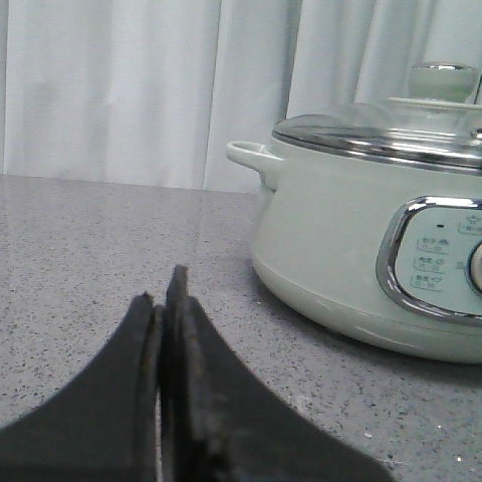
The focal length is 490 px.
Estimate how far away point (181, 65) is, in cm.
73.2
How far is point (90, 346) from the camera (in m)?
0.32
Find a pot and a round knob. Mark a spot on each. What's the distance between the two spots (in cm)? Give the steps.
Pot: at (372, 241), depth ≈ 30.6 cm
Round knob: at (441, 80), depth ≈ 36.0 cm
Offset in the image plane ≈ 13.5 cm
Depth offset = 36.0 - 30.6 = 5.4 cm
Distance = √(offset in the image plane² + depth offset²) = √(13.5² + 5.4²) = 14.5 cm
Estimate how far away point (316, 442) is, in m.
0.06
